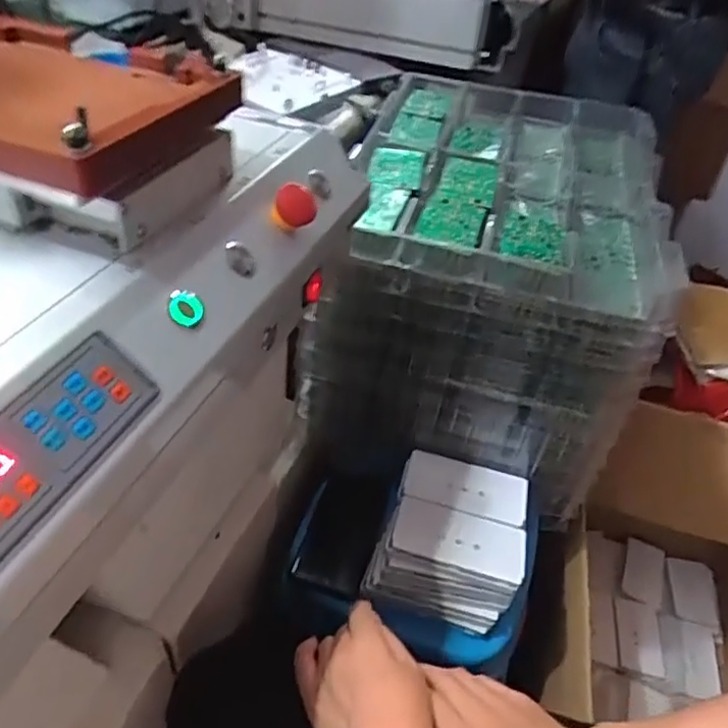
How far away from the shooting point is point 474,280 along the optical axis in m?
0.622

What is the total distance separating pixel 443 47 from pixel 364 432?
26.17 inches

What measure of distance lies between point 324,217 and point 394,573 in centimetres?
37.5

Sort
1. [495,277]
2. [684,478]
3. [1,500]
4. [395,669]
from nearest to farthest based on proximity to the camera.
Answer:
[1,500] < [395,669] < [495,277] < [684,478]

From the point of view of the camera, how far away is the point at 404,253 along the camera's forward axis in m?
0.639

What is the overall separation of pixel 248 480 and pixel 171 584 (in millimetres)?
130

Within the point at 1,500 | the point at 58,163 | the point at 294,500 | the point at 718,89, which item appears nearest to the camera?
the point at 1,500

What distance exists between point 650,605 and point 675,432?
35.3 cm

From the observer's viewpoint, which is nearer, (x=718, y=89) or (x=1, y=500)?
(x=1, y=500)

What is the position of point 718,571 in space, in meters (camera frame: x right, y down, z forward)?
(0.644, 0.377, 1.171)

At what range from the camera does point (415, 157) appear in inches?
29.85

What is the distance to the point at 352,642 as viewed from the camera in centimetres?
46.4

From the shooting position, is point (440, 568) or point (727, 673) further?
point (727, 673)

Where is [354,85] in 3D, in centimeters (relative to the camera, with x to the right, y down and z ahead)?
(-1.2, -34.6, 79.8)

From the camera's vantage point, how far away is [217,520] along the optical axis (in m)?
0.631

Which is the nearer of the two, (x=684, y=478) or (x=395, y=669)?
(x=395, y=669)

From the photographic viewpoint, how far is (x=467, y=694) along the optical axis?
466mm

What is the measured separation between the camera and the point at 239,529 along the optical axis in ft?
2.159

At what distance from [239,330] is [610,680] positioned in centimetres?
99.4

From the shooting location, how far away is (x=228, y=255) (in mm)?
400

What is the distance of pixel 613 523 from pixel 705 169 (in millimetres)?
787

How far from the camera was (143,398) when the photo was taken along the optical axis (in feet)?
1.045

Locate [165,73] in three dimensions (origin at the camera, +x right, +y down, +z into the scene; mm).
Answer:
(-132, -193, 428)
